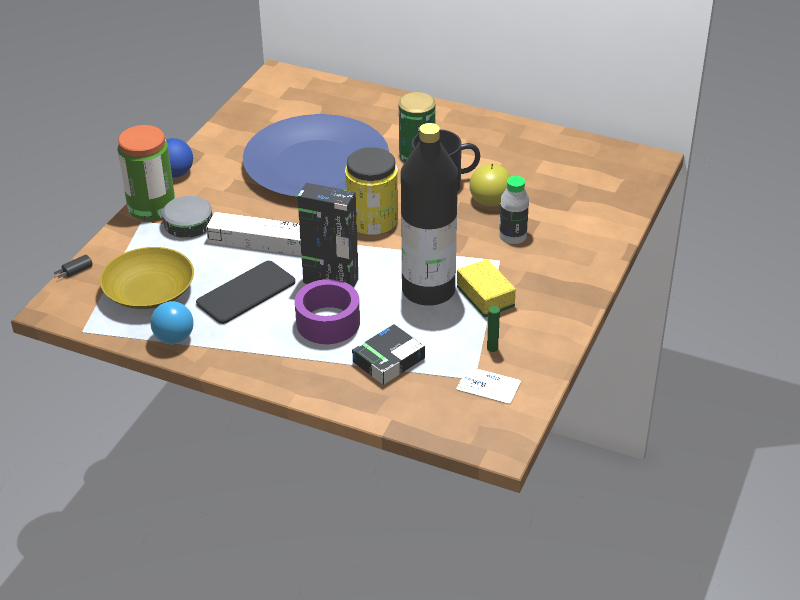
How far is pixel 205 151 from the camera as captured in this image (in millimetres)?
2598

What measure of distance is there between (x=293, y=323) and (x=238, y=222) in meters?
0.25

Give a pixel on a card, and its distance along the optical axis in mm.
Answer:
(488,385), 2111 mm

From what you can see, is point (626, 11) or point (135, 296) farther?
point (626, 11)

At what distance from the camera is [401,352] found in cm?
213.0

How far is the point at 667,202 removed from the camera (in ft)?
8.72

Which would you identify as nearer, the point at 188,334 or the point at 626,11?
the point at 188,334

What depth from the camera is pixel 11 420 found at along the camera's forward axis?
3.22m

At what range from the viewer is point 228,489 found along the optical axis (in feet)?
10.00

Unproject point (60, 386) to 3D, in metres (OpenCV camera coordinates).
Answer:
(-0.803, 0.205, 3.301)

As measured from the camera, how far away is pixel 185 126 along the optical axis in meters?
4.14

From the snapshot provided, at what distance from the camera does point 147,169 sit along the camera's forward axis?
92.88 inches

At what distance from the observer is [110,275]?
90.08 inches

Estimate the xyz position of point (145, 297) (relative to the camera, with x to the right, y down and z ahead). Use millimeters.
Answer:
(-414, -4, 2270)

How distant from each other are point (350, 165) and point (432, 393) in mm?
453

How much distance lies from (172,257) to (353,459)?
0.94 metres

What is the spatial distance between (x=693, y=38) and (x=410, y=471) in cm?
116.8

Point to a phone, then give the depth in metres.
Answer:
[245,292], 2.271 metres

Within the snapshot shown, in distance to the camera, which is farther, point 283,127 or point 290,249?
point 283,127
